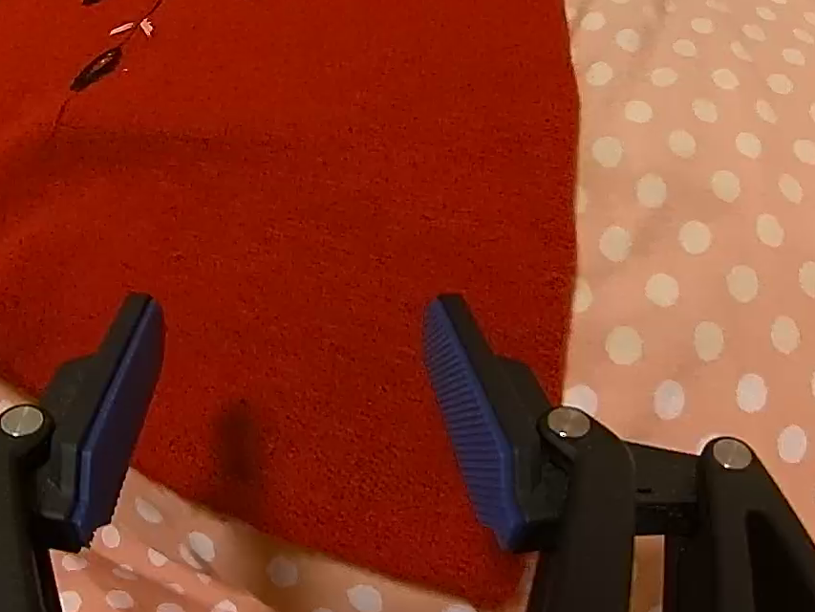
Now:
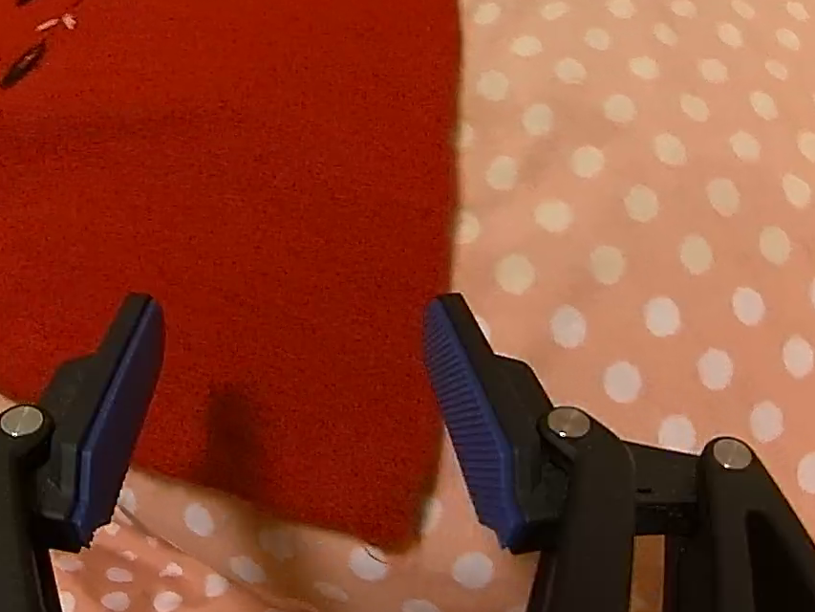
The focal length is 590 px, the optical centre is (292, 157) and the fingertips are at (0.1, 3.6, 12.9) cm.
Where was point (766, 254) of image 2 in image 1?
out of view
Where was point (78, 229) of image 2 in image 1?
[166, 257]
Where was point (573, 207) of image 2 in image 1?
[680, 283]
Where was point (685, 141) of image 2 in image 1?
[783, 222]
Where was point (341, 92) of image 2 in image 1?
[452, 140]
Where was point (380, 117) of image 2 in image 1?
[495, 172]
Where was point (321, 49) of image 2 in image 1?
[429, 90]
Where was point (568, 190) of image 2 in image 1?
[677, 266]
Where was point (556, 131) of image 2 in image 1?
[668, 204]
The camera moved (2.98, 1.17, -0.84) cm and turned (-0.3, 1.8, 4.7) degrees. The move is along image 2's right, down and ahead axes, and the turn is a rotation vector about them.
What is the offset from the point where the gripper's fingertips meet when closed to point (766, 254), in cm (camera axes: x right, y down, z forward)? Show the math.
In image 1: out of view, so can't triangulate
Depth by eye ≈ 12.1 cm
Right of the camera ≈ 12.9 cm
Down from the camera ≈ 2.6 cm
Offset = (right, down, depth) - fingertips = (12.9, 2.6, 12.1) - (0.1, 3.6, 12.9) = (12.8, -1.0, -0.8) cm
Between the fingers? no
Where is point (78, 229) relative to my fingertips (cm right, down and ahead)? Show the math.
In image 1: (166, 257)
Lens distortion: too large to triangulate
Depth by eye ≈ 19.8 cm
Right of the camera ≈ -7.6 cm
Down from the camera ≈ 2.5 cm
Offset = (right, down, depth) - fingertips = (-7.6, 2.5, 19.8) - (0.1, 3.6, 12.9) = (-7.7, -1.1, 6.9) cm
Between the fingers? no
